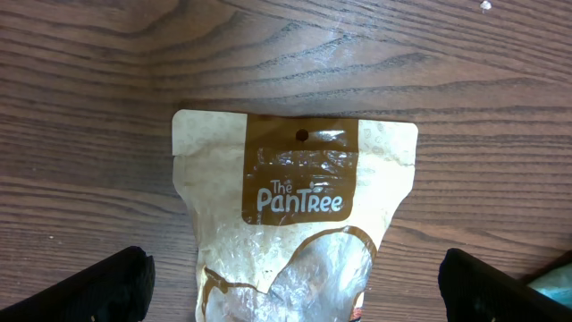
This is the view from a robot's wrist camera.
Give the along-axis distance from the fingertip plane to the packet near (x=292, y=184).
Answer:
Around 78 mm
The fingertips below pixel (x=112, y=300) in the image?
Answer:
No
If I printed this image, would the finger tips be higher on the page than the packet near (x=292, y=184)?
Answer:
No
